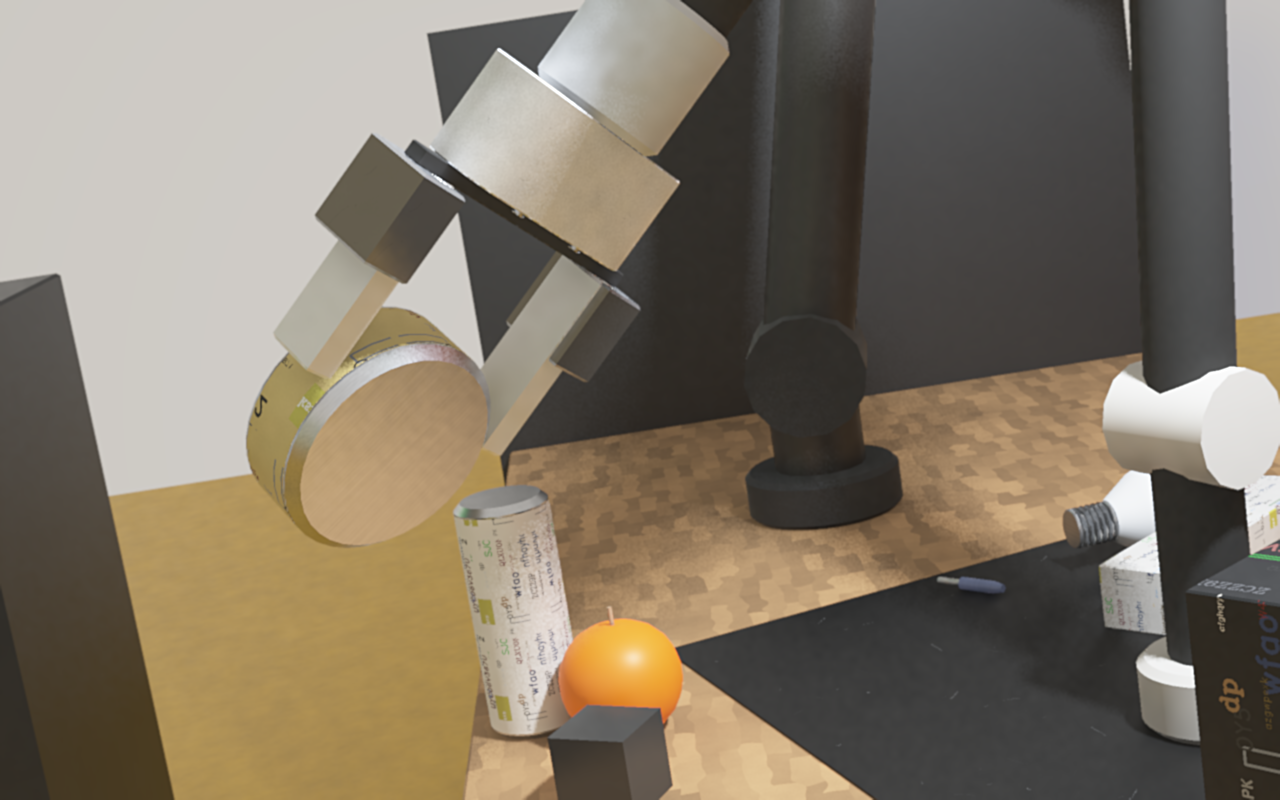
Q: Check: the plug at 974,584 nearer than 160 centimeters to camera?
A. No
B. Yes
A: B. Yes
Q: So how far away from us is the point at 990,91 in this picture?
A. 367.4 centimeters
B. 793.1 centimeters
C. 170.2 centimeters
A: C. 170.2 centimeters
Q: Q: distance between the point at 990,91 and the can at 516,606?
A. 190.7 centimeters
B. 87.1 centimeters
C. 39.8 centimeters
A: B. 87.1 centimeters
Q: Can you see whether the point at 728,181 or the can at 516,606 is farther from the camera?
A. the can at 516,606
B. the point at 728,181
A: B. the point at 728,181
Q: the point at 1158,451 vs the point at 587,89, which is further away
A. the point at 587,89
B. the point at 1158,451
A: B. the point at 1158,451
